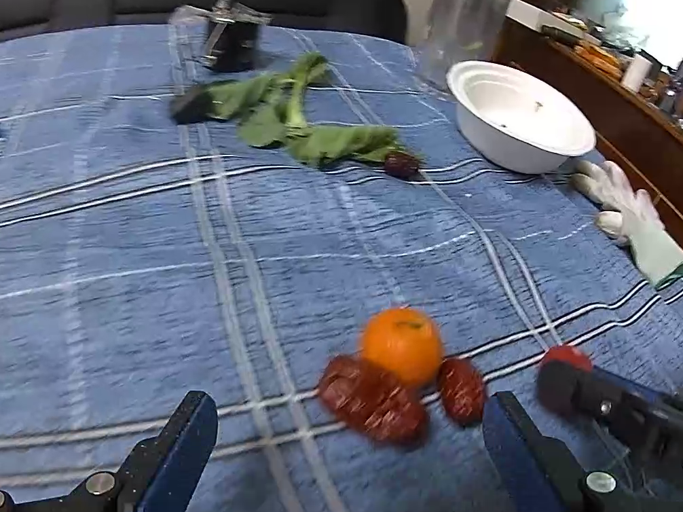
Q1. If this photo were mirrored side-to-side, on which side of centre would the white bowl near (521, 122) be: right or left?
A1. Left

Q2. Would it be wrong to say the part of the white bowl near (521, 122) is in the left half of the picture?
A2. Yes

